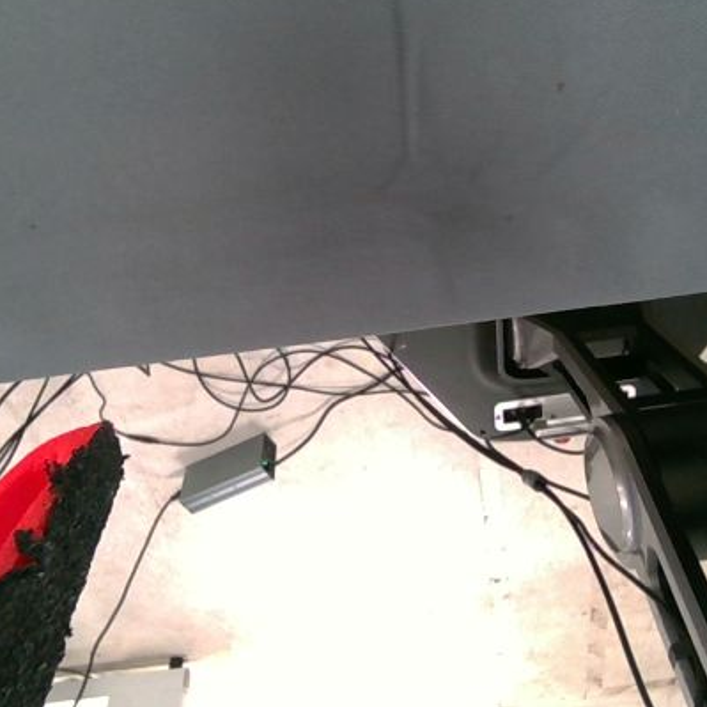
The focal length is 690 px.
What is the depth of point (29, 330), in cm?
24.2
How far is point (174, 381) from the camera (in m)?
1.35
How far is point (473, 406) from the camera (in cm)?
100.6
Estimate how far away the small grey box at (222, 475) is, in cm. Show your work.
Real span: about 21.1 cm
Endpoints: (182, 492), (275, 453)
Span in the image = sqrt((275 - 182)^2 + (492 - 453)^2) = 101 px
Depth = focal length * real span / span in the image = 690 * 21.1 / 101 = 144.1 cm
